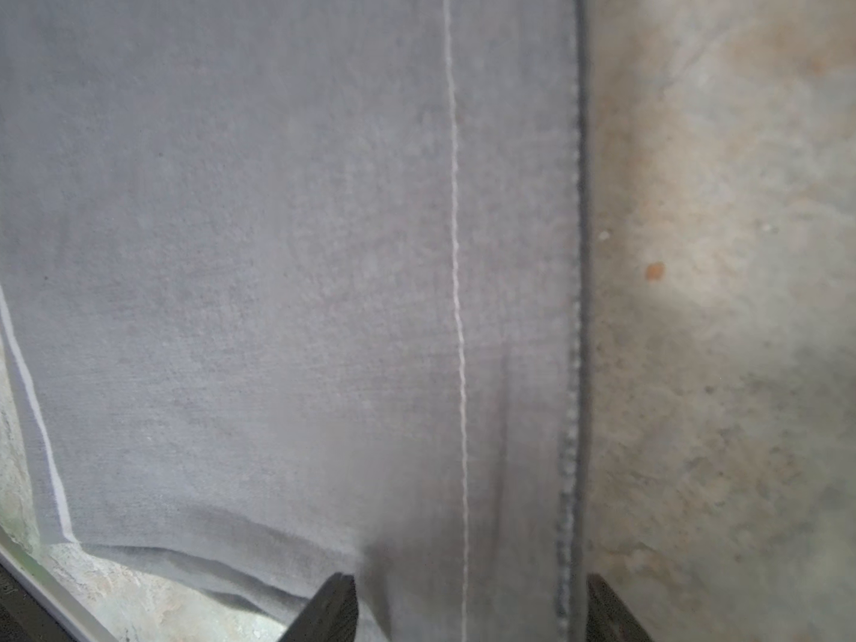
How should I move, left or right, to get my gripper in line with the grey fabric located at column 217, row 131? left
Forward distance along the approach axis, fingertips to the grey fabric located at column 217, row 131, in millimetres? approximately 45 mm
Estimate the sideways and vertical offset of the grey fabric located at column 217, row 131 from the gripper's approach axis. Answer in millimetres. left: 61 mm; up: 89 mm
